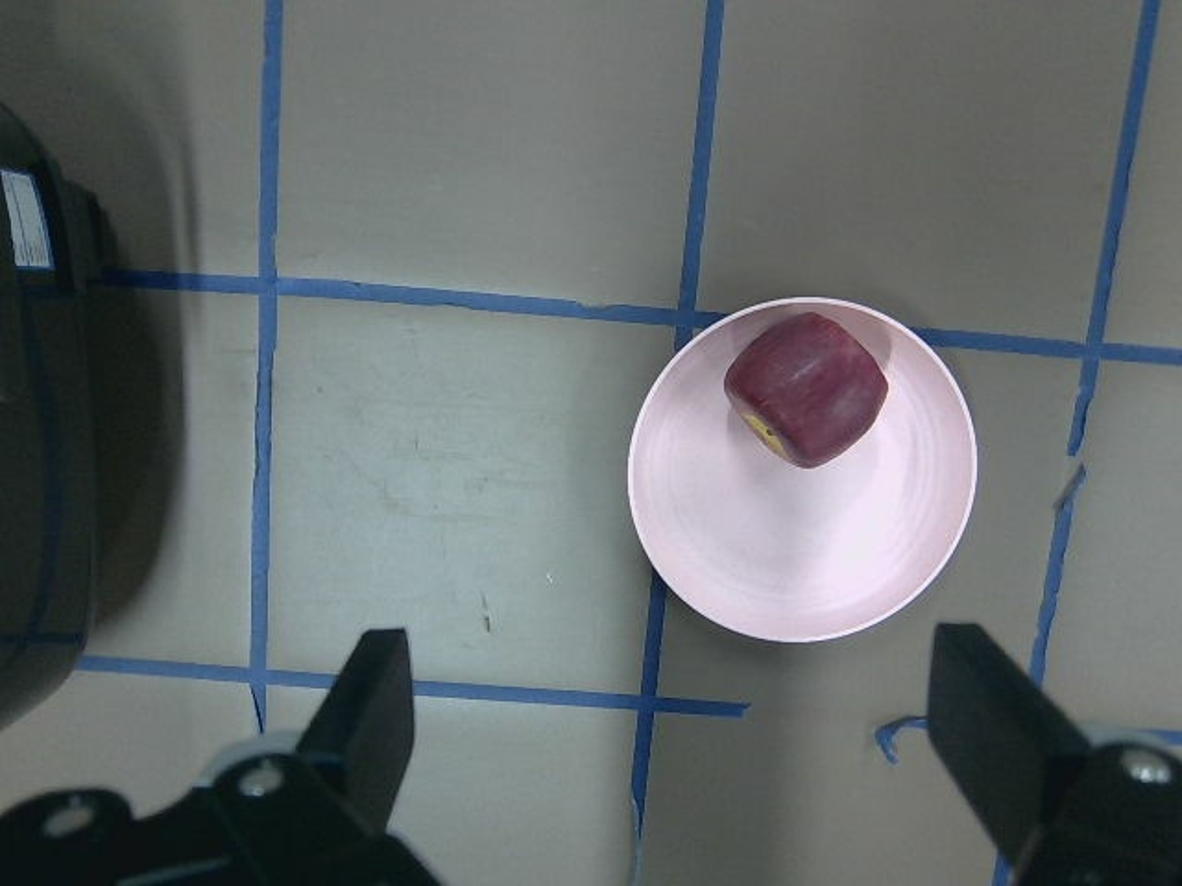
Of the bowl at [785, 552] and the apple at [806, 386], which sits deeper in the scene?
the bowl
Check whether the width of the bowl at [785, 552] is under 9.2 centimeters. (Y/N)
N
